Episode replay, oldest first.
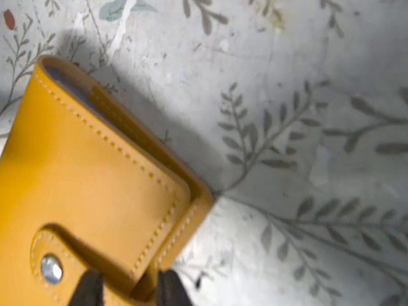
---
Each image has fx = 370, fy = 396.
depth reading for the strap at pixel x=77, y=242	13.0 cm.
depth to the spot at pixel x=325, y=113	10.9 cm.
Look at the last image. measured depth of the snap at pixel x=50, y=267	13.2 cm.
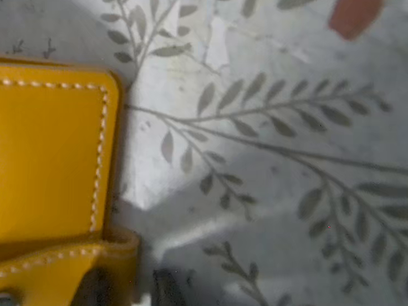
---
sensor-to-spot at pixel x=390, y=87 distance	7.2 cm.
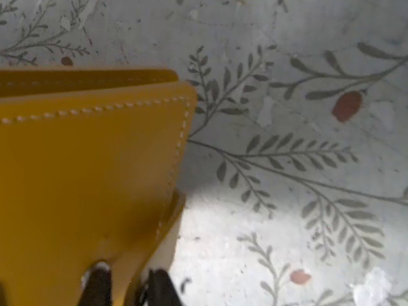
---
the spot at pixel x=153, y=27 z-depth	13.4 cm.
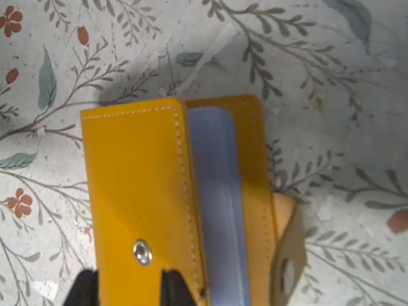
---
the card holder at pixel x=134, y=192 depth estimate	15.2 cm.
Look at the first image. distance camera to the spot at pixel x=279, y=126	11.4 cm.
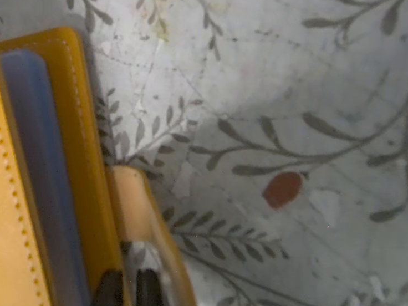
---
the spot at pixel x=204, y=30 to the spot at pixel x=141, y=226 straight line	5.5 cm.
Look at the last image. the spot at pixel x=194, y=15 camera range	9.5 cm.
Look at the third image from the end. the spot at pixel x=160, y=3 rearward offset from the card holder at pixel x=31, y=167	5.4 cm.
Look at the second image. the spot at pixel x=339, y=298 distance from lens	8.8 cm.
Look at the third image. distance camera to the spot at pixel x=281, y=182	14.6 cm.
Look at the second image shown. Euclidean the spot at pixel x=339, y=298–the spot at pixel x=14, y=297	7.1 cm.
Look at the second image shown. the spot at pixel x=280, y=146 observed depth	8.2 cm.
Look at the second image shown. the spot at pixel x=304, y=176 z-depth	8.2 cm.
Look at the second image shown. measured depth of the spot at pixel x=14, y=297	8.8 cm.
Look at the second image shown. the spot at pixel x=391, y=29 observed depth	6.9 cm.
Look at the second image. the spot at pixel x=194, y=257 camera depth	9.8 cm.
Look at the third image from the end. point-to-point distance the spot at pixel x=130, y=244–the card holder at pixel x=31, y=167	4.5 cm.
